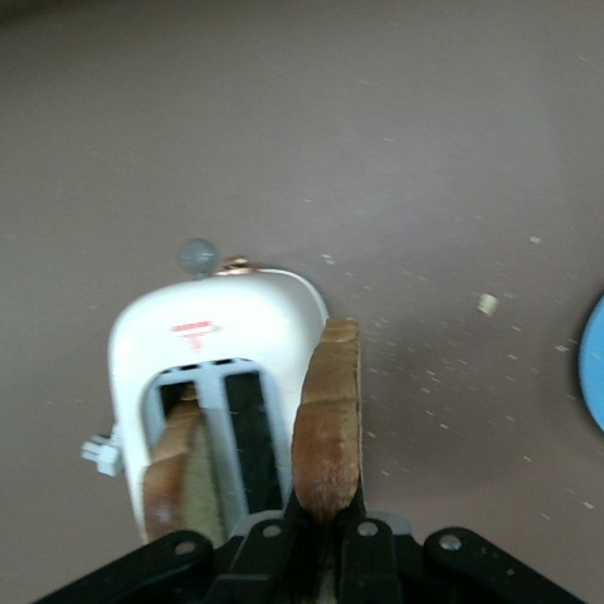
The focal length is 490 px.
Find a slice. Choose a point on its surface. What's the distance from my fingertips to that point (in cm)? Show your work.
Where the fingertips would meet: pixel (328, 491), depth: about 16.4 cm
Slice: pixel (329, 427), depth: about 14.0 cm
Ahead = object depth - fingertip depth = 14.0 - 16.4 = -2.4 cm
Right of the fingertips: about 0.2 cm
Down from the fingertips: about -2.8 cm
Straight-line distance = sqrt(ahead^2 + right^2 + down^2) = sqrt((-2.4)^2 + 0.2^2 + (-2.8)^2) = 3.7 cm
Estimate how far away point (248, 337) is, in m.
0.299
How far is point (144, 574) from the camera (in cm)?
9.9
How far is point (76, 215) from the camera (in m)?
0.449
